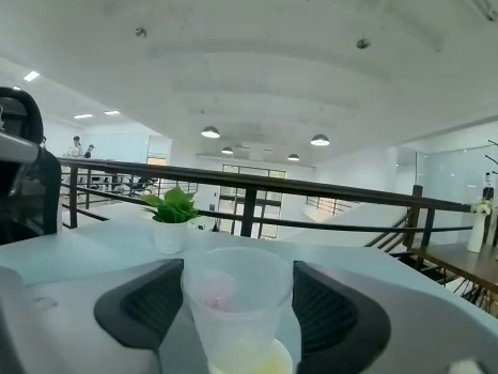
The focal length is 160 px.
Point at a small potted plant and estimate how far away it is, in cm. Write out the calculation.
Location: (172, 212)
Edge pixels: (154, 225), (197, 215)
Span in the image = sqrt((197 - 154)^2 + (225 - 215)^2) = 44 px
Actual span ≈ 12.5 cm
Distance from the camera = focal length * actual span / span in the image = 160 * 12.5 / 44 = 45.5 cm
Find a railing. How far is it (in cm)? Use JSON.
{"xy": [133, 172], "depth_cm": 91.5}
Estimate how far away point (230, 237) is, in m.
0.659
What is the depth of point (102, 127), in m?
5.644
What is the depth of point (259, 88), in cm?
407.4
